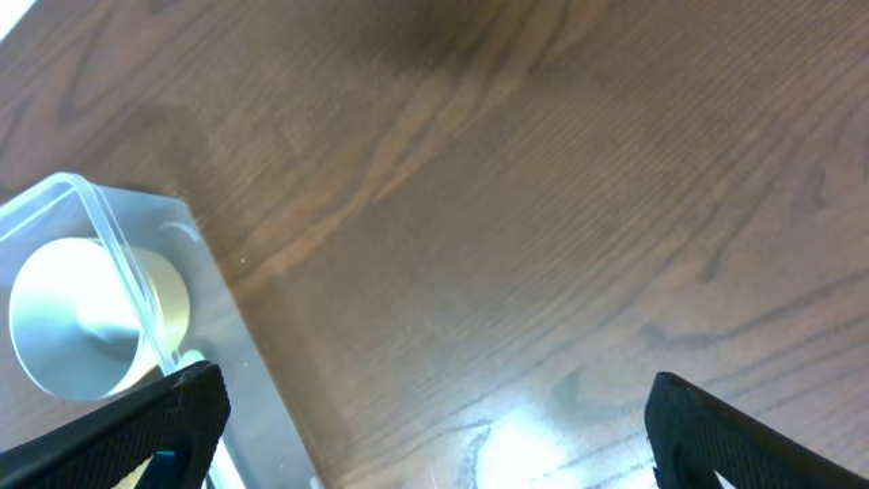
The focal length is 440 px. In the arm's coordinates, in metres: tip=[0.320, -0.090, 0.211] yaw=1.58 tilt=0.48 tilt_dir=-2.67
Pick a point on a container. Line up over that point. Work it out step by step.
Container: at (68, 208)
Going straight down, the gripper lands at: (502, 290)
Error right in the image ~ -0.294 m
Error up in the image ~ 0.055 m
Image right, in the arm's axes = (cos(yaw), sin(yaw)) = (cos(1.58), sin(1.58)) = (-0.009, 1.000)
Image up, in the arm's axes = (-sin(yaw), cos(yaw)) = (-1.000, -0.009)
Move = error right * image right + error up * image up = -0.294 * (-0.009, 1.000) + 0.055 * (-1.000, -0.009) = (-0.052, -0.294) m
New position = tip + move = (0.320, -0.090) + (-0.052, -0.294) = (0.268, -0.384) m
Length of the move = sqrt((-0.052)**2 + (-0.294)**2) = 0.299 m
Lined up already (within 0.02 m)? 0.299 >= 0.02, so no
